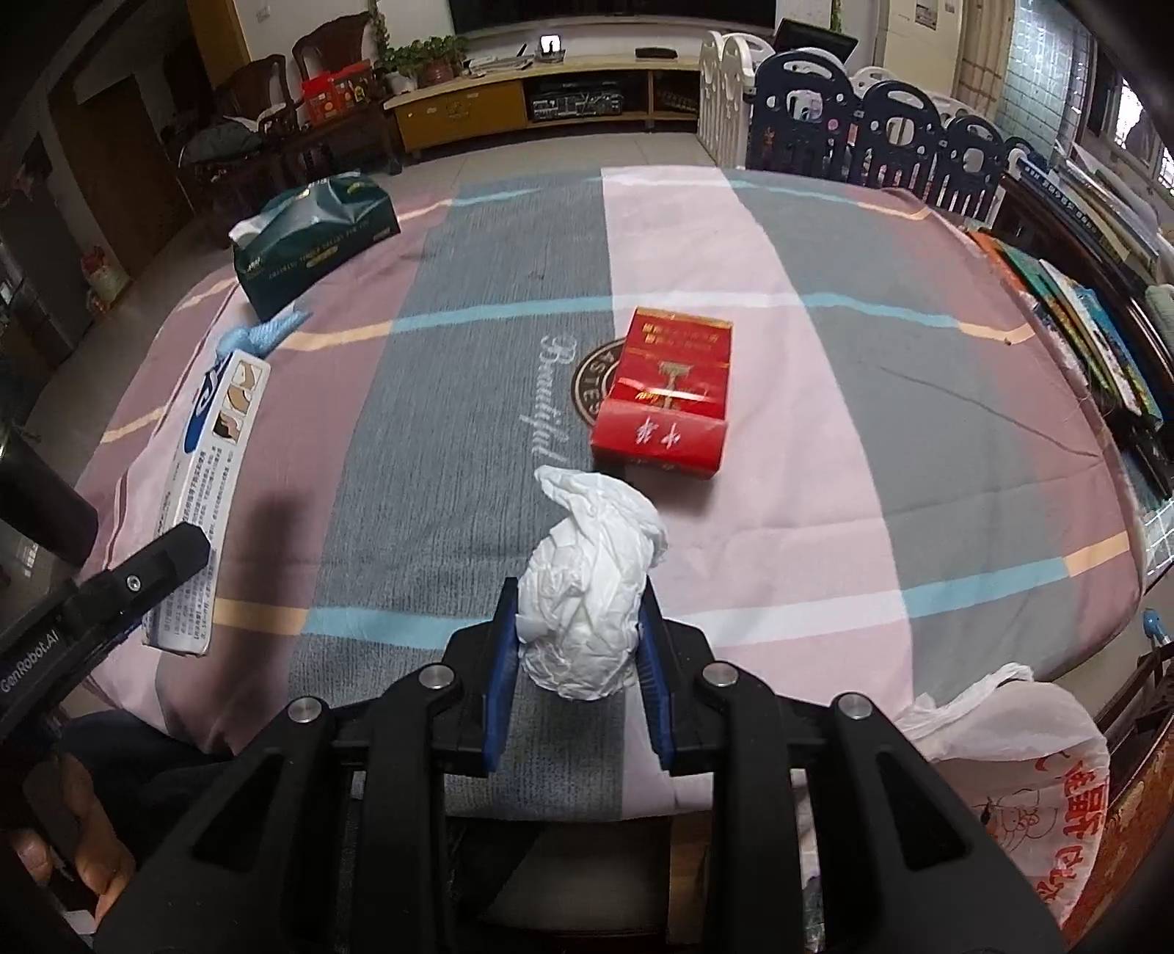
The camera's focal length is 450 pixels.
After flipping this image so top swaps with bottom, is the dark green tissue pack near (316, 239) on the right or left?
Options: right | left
left
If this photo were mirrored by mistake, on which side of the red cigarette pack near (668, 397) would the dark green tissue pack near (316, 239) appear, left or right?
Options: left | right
right
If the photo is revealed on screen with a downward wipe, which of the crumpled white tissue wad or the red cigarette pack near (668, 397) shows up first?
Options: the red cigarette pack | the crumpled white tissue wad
the red cigarette pack
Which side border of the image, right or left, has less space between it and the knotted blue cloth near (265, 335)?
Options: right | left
left
